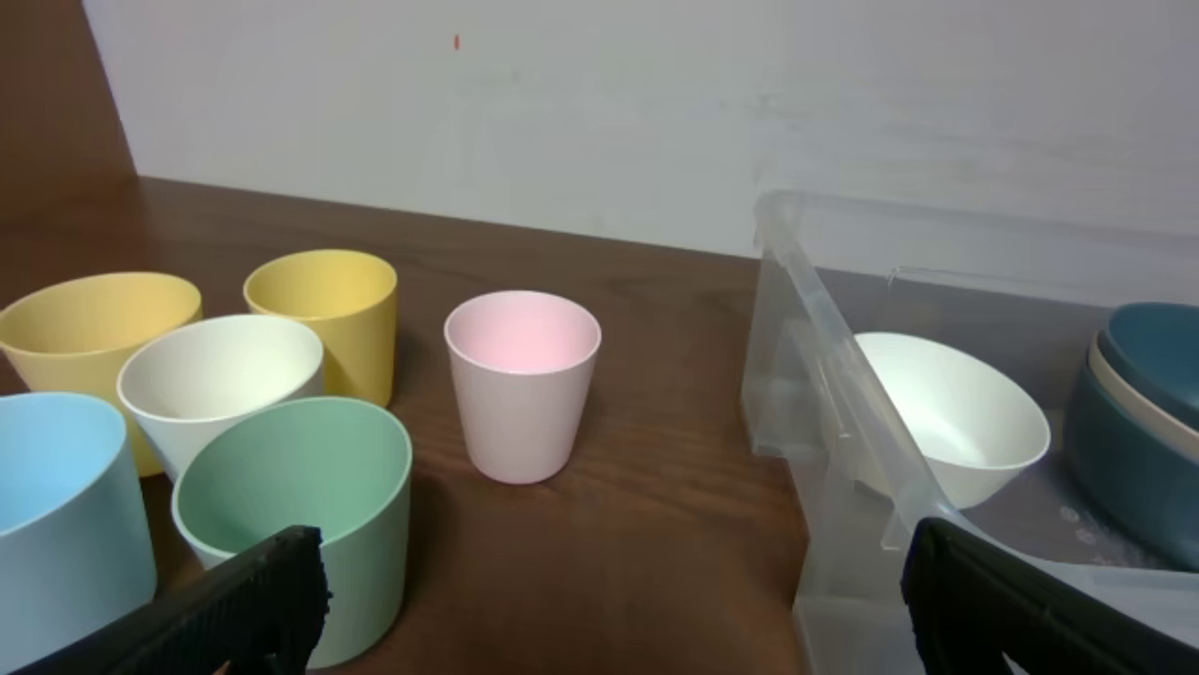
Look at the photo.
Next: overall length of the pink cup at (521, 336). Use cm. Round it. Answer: roughly 10 centimetres
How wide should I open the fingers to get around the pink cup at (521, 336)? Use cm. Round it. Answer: roughly 7 centimetres
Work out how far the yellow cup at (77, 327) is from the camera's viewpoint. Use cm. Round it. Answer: roughly 30 centimetres
